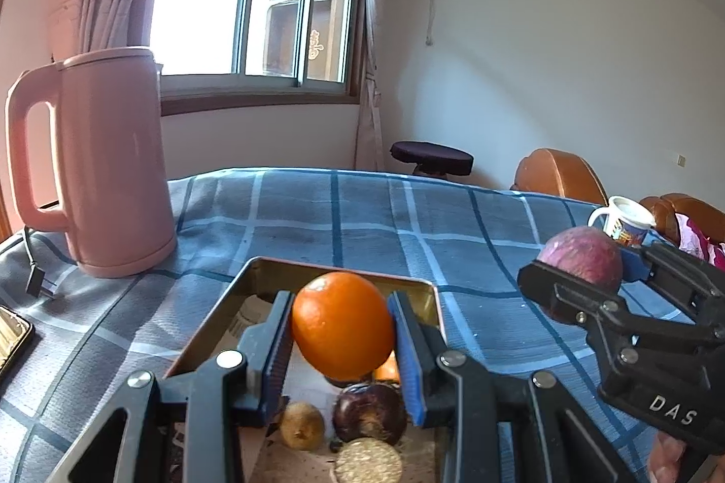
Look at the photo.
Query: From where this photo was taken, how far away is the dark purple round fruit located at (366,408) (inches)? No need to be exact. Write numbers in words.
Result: six inches
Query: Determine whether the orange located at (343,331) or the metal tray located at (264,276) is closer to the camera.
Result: the orange
